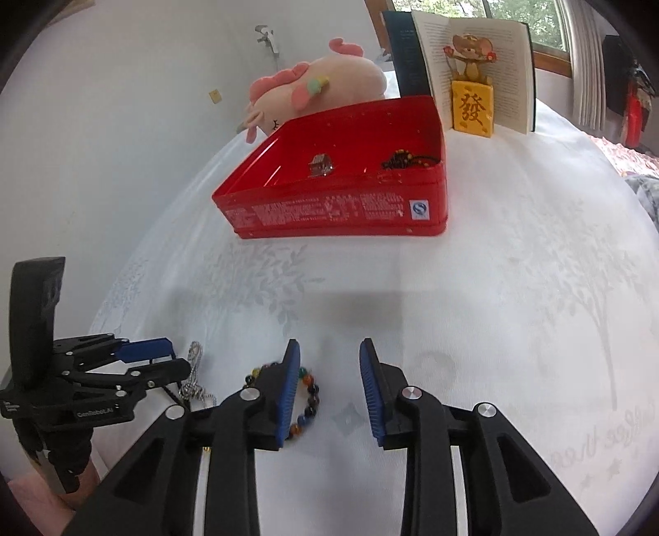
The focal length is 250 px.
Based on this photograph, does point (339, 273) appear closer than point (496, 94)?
Yes

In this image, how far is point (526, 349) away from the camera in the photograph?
0.409 ft

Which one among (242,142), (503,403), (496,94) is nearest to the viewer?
(503,403)

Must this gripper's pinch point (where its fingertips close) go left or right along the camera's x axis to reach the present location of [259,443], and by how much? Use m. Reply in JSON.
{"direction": "left", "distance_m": 0.023}

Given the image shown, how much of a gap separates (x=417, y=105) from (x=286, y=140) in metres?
0.223

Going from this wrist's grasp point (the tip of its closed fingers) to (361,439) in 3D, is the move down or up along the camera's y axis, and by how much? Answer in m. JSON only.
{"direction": "down", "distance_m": 0.060}

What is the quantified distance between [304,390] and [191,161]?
145.8 centimetres

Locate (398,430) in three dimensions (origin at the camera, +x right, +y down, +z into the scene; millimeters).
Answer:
(21, 45, 65)

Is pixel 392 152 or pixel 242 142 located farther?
pixel 242 142

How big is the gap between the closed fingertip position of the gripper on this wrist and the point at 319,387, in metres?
0.051

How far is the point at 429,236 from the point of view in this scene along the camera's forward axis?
0.209 metres

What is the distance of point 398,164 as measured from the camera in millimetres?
280

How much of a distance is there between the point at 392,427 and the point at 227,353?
0.585 feet

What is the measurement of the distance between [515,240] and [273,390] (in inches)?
8.50

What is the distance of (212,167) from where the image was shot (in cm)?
59.1

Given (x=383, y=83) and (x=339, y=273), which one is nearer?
(x=339, y=273)

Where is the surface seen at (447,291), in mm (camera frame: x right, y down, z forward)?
(88, 8, 173)

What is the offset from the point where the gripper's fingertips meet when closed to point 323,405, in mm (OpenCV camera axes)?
(-5, 46, 25)

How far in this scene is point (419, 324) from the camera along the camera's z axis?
0.167 metres

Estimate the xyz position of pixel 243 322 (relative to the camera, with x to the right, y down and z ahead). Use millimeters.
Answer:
(-79, 38, 223)

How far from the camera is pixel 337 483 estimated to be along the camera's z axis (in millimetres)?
118

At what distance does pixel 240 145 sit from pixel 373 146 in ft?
1.511

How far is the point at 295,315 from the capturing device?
0.208 metres

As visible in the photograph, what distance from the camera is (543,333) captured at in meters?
0.125

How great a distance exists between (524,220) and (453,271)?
10.1cm

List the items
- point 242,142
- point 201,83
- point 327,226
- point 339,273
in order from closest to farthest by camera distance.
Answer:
1. point 339,273
2. point 327,226
3. point 242,142
4. point 201,83

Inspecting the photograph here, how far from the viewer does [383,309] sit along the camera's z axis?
18.4cm
